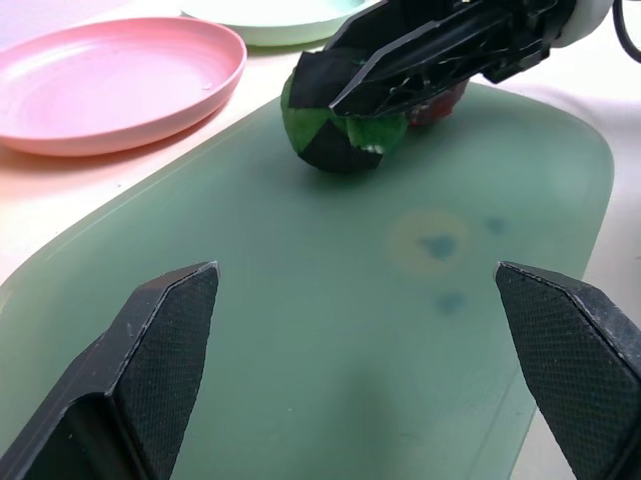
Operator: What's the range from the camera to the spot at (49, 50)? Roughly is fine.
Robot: About 33 centimetres.
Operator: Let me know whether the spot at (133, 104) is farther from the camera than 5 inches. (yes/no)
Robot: Yes.
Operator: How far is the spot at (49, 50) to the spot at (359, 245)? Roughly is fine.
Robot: About 33 centimetres.
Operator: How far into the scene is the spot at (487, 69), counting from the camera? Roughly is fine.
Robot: About 17 centimetres.
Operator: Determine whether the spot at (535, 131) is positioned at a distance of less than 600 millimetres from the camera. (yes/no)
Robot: Yes.
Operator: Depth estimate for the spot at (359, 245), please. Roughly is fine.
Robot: About 18 centimetres.
